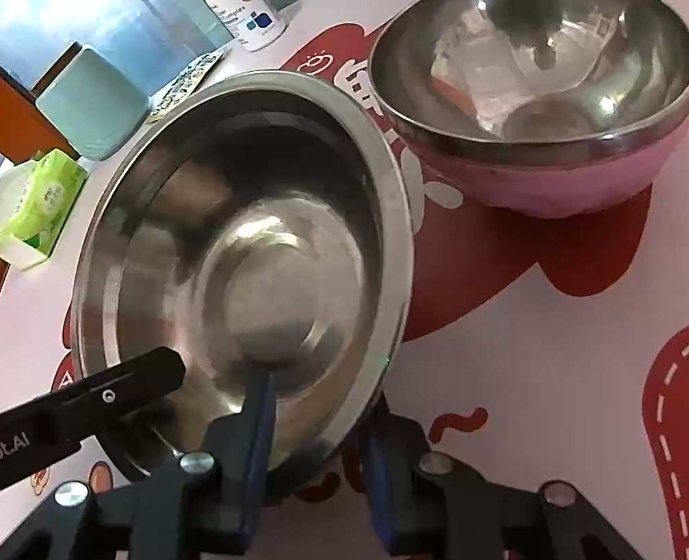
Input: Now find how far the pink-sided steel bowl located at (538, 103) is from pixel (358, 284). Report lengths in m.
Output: 0.101
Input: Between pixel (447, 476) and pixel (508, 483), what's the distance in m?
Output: 0.057
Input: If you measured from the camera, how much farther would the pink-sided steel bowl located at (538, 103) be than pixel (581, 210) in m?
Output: 0.024
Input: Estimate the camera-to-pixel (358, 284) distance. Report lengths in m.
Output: 0.150
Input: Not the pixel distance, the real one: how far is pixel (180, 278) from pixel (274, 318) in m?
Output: 0.052
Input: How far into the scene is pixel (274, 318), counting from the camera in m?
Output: 0.166
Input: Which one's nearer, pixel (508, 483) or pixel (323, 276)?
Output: pixel (508, 483)
